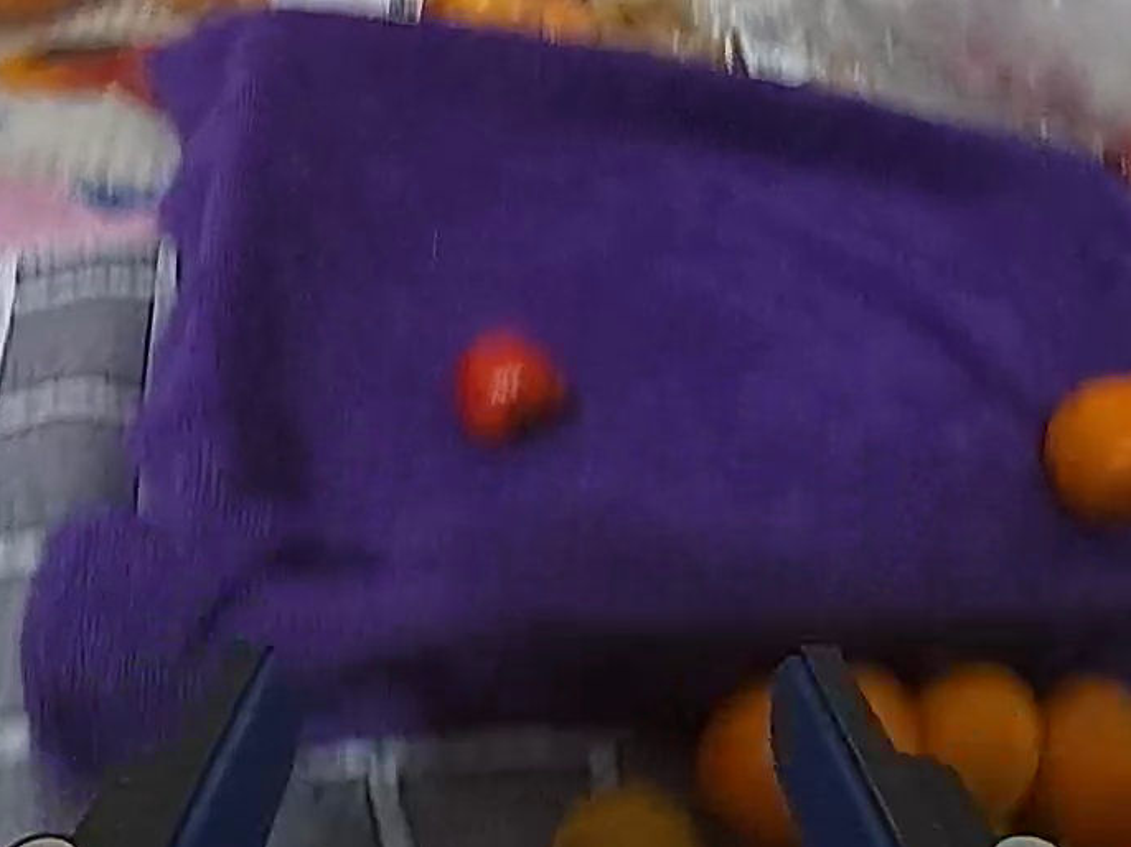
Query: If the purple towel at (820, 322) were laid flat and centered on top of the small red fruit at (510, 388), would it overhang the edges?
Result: yes
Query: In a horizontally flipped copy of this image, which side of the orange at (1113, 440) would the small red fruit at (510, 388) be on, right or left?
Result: right
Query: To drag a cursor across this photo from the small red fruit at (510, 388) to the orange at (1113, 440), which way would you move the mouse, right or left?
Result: right
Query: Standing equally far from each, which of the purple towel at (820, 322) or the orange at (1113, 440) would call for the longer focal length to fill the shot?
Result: the orange
